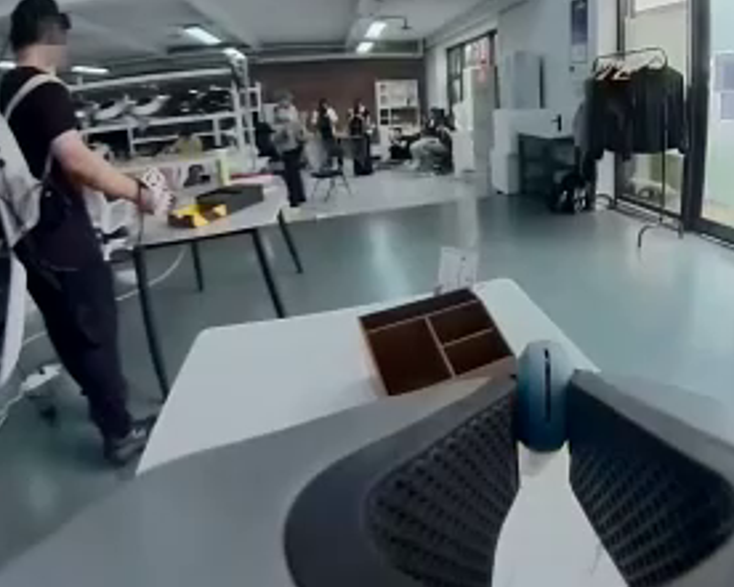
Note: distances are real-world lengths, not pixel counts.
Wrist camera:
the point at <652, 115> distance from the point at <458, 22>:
402cm
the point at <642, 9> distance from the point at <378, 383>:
385cm
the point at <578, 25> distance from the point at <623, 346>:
313cm
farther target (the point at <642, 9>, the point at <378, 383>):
The point at <642, 9>
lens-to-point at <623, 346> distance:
172cm
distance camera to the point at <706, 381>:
135cm
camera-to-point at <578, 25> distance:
284cm
